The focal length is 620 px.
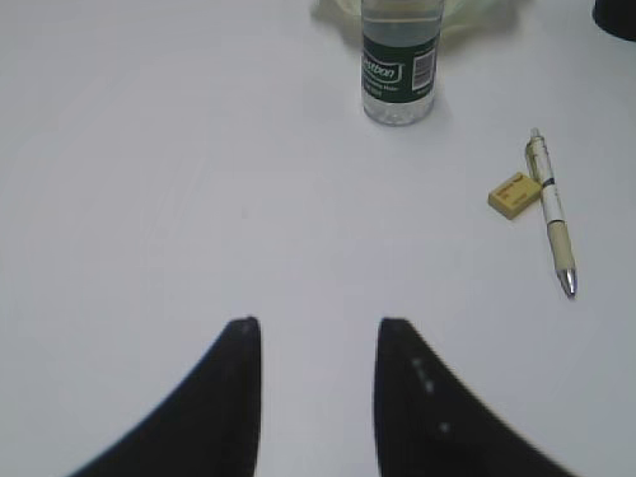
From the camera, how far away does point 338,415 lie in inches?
14.12

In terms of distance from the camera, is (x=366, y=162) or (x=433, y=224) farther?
(x=366, y=162)

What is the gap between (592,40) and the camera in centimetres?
55.7

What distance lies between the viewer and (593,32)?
563 mm

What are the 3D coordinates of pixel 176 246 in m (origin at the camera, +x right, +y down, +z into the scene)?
(-0.099, 0.005, 0.437)

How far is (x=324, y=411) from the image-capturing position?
0.360m

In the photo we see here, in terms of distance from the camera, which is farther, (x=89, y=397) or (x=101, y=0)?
(x=101, y=0)

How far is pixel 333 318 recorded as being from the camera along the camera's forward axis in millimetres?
396

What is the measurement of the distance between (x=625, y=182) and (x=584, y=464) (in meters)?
0.211

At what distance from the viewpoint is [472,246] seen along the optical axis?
1.395ft

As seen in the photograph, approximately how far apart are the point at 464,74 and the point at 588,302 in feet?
0.763

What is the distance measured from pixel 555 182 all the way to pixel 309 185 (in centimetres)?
17.7

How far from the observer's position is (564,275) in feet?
1.330

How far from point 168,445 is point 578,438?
1.052 ft

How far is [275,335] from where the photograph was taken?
0.391m

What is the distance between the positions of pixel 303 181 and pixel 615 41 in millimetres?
315

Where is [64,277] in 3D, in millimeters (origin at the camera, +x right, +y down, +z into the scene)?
(-172, 26, 424)

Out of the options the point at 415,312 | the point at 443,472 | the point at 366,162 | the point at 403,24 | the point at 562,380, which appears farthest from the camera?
the point at 366,162

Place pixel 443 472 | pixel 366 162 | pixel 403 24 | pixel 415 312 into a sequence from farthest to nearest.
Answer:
pixel 366 162 → pixel 403 24 → pixel 415 312 → pixel 443 472

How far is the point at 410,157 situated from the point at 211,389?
0.406 meters

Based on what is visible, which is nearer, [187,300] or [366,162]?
[187,300]

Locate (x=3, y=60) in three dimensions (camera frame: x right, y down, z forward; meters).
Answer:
(-0.299, -0.169, 0.582)

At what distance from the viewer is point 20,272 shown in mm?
428
